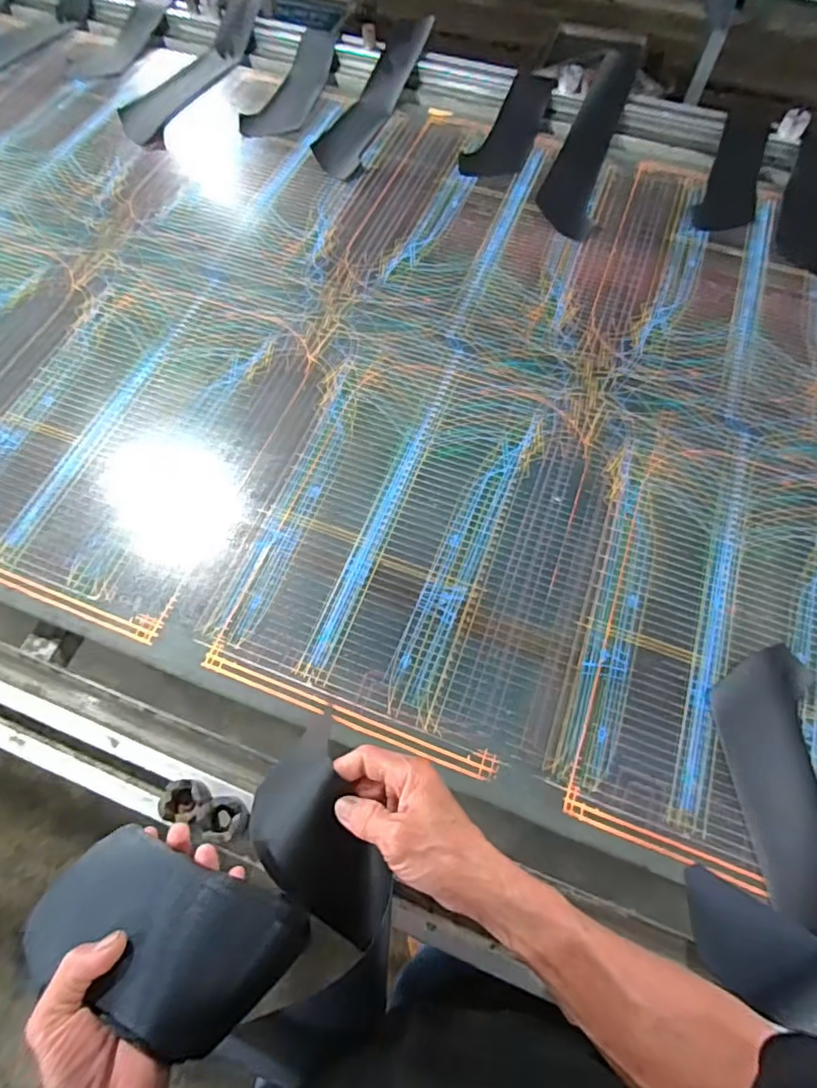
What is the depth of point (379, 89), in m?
0.91
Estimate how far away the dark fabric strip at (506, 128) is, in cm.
93.6
